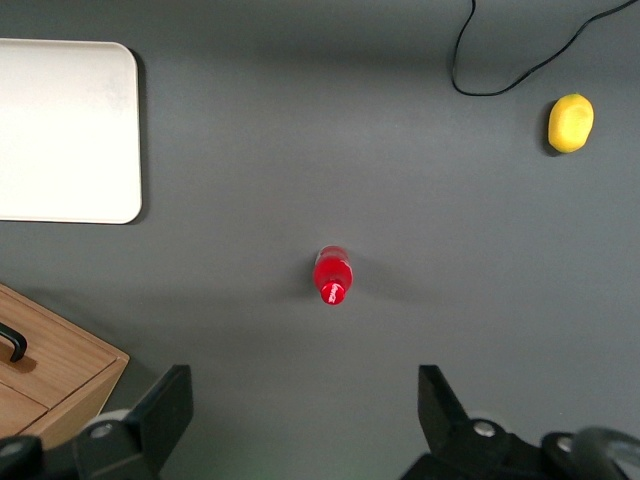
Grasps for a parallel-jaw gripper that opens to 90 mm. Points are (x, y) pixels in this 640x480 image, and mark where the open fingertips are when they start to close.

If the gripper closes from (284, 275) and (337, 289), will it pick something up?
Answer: No

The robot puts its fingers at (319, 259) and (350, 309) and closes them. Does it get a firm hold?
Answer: Yes

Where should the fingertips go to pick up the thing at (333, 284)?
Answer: [[309, 278], [359, 294]]

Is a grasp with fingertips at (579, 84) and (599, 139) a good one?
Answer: No

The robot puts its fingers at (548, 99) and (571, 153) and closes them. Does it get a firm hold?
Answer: Yes

